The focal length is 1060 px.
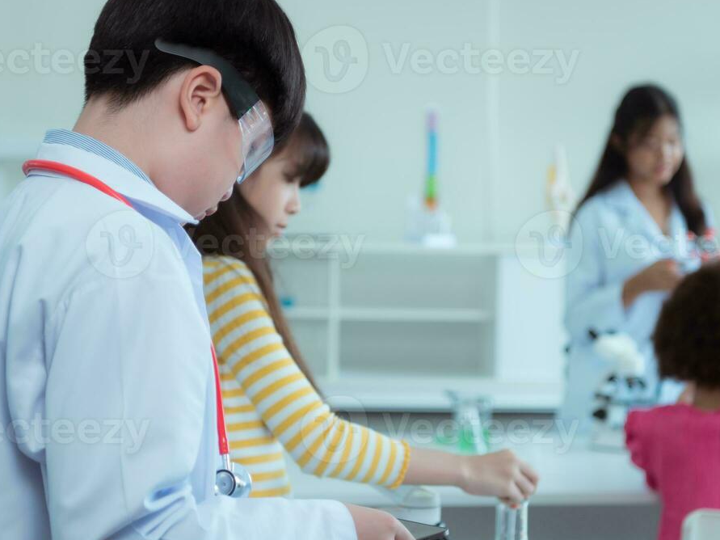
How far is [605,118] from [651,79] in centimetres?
25

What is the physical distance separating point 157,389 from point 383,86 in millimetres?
3566

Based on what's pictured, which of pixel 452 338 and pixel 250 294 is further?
pixel 452 338

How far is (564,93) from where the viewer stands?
4.26m

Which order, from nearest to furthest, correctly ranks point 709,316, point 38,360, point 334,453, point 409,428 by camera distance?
point 38,360 < point 334,453 < point 709,316 < point 409,428

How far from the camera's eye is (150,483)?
71 cm

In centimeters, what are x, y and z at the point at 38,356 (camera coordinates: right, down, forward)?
(-23, 6, 76)

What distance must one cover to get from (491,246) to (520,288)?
195mm

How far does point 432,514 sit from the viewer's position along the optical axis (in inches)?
54.5

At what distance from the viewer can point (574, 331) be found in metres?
3.11

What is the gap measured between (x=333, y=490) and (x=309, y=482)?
0.33 ft

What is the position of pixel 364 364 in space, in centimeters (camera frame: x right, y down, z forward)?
(2, 38, 426)

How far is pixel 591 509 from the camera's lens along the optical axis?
7.64 feet

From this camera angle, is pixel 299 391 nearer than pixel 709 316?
Yes

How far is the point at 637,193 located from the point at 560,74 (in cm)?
122

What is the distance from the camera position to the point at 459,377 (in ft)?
13.3

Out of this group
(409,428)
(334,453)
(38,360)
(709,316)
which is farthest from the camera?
(409,428)

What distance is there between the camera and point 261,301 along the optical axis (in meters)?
1.43

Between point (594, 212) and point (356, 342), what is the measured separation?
1.44 m

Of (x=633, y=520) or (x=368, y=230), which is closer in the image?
(x=633, y=520)

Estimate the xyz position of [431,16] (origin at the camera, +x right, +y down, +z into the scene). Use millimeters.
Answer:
(281, -999, 4185)

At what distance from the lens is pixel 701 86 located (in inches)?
168

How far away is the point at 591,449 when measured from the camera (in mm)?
2551
